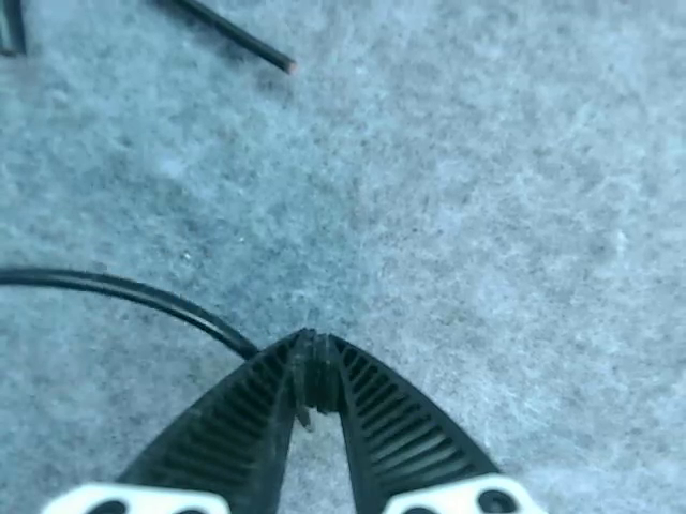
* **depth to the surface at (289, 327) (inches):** 5
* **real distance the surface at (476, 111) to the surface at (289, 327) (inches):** 3
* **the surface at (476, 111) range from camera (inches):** 5
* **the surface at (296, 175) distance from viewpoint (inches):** 5
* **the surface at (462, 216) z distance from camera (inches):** 5
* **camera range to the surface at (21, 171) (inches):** 5
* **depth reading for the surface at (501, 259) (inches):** 5
